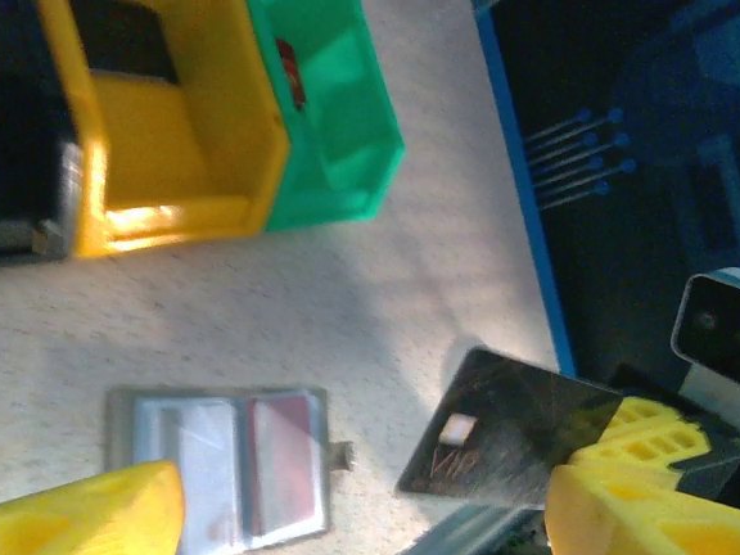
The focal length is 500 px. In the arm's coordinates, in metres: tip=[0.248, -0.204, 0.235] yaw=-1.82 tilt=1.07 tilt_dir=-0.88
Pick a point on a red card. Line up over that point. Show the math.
Red card: at (280, 464)
Spot straight below the gripper: (27, 477)
Offset right in the picture ≈ 0.144 m
Offset up in the picture ≈ 0.009 m
Picture right, in the arm's axes = (cos(yaw), sin(yaw)) = (cos(-1.82), sin(-1.82)) = (-0.247, -0.969)
Picture up, in the arm's axes = (-sin(yaw), cos(yaw)) = (0.969, -0.247)
Move = offset right × picture right + offset up × picture up = 0.144 × (-0.247, -0.969) + 0.009 × (0.969, -0.247) = (-0.027, -0.142) m
Target = tip + move = (0.248, -0.204) + (-0.027, -0.142) = (0.221, -0.346) m
Length of the move = √((-0.027)² + (-0.142)²) = 0.145 m
Already lined up (within 0.02 m)? 0.145 ≥ 0.02, so no
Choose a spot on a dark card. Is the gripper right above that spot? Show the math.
Dark card: at (510, 429)
Spot straight below the gripper: (27, 477)
Offset right in the picture ≈ 0.086 m
Offset up in the picture ≈ 0.017 m
Picture right, in the arm's axes = (cos(yaw), sin(yaw)) = (cos(-1.82), sin(-1.82)) = (-0.247, -0.969)
Picture up, in the arm's axes = (-sin(yaw), cos(yaw)) = (0.969, -0.247)
Move = offset right × picture right + offset up × picture up = 0.086 × (-0.247, -0.969) + 0.017 × (0.969, -0.247) = (-0.005, -0.088) m
Target = tip + move = (0.248, -0.204) + (-0.005, -0.088) = (0.243, -0.292) m
Length of the move = √((-0.005)² + (-0.088)²) = 0.088 m
Lined up (within 0.02 m)? 0.088 ≥ 0.02, so no
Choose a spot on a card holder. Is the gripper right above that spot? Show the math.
Card holder: at (220, 469)
Spot straight below the gripper: (27, 477)
Offset right in the picture ≈ 0.100 m
Offset up in the picture ≈ 0.005 m
Picture right, in the arm's axes = (cos(yaw), sin(yaw)) = (cos(-1.82), sin(-1.82)) = (-0.247, -0.969)
Picture up, in the arm's axes = (-sin(yaw), cos(yaw)) = (0.969, -0.247)
Move = offset right × picture right + offset up × picture up = 0.100 × (-0.247, -0.969) + 0.005 × (0.969, -0.247) = (-0.020, -0.098) m
Target = tip + move = (0.248, -0.204) + (-0.020, -0.098) = (0.228, -0.302) m
Length of the move = √((-0.020)² + (-0.098)²) = 0.100 m
Lined up (within 0.02 m)? 0.100 ≥ 0.02, so no
